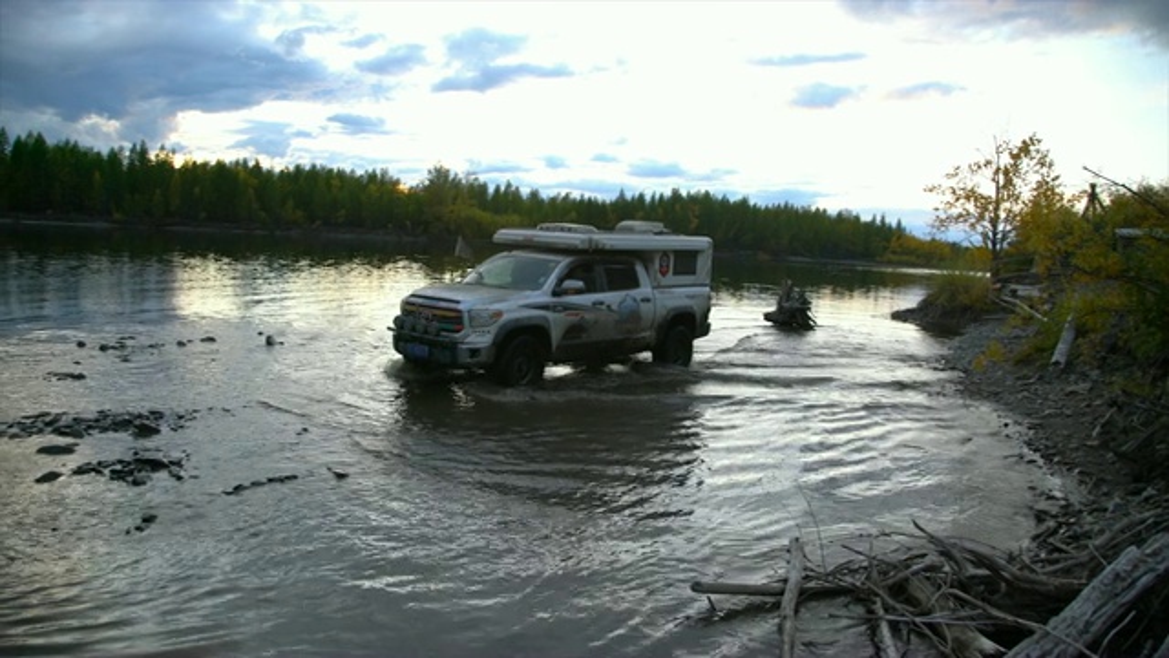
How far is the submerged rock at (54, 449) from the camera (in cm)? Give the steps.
Opposite edges: (36, 450), (75, 449)
Real span ≈ 38.5 cm
Span in the image = √((75 - 36)² + (450 - 449)²) = 39 px
Focal length ≈ 840 px
Distance from the camera = focal length × real span / span in the image = 840 × 38.5 / 39 = 829.2 cm
